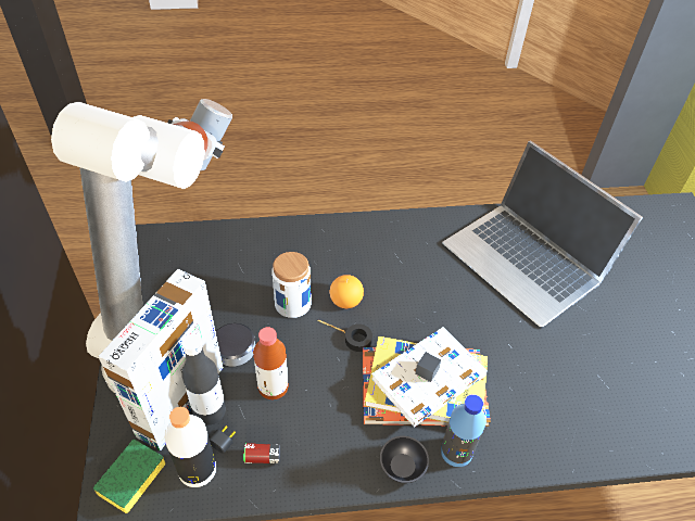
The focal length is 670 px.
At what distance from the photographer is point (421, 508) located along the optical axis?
6.428 ft

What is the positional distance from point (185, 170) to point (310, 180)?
182.2 centimetres

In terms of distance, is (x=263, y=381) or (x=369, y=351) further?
(x=369, y=351)

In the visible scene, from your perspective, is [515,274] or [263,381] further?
[515,274]

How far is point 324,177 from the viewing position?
113.14 inches

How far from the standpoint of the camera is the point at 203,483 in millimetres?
1156

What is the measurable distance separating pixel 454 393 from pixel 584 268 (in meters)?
0.479

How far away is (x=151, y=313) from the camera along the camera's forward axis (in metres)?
1.061

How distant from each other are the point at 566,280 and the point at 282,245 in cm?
63.6

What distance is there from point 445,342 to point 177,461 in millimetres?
542

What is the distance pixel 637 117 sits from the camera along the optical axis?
2.598 meters

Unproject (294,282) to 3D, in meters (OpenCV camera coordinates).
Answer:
(-0.103, 0.044, 1.310)

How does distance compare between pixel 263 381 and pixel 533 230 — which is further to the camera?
pixel 533 230

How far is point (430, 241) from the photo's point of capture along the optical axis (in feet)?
5.085

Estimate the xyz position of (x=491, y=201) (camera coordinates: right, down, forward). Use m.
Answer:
(0.605, -0.249, 2.809)

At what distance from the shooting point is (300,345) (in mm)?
1353

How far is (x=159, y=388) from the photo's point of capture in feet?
3.619
